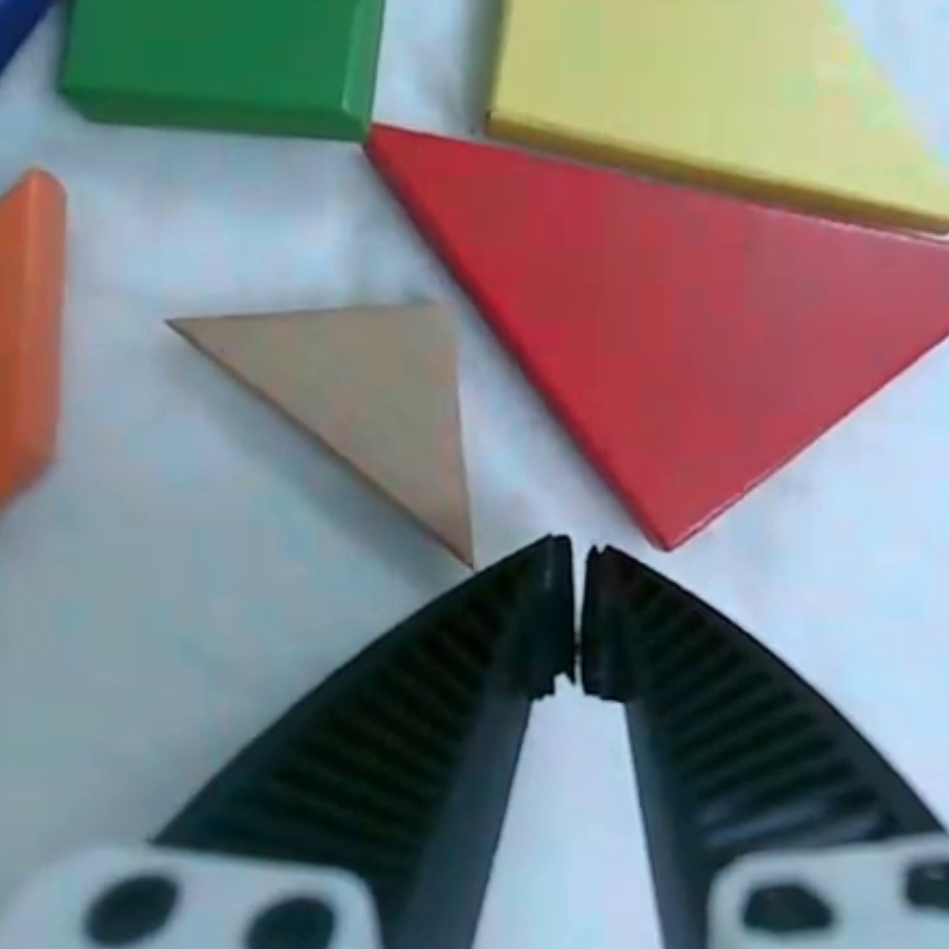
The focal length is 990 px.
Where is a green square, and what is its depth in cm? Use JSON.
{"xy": [234, 33], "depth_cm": 12.6}
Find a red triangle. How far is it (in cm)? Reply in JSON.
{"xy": [681, 317], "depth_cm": 13.9}
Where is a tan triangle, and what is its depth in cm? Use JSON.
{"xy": [352, 393], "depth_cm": 13.1}
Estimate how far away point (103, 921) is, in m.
0.073
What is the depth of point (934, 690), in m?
0.144
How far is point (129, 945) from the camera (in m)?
0.071
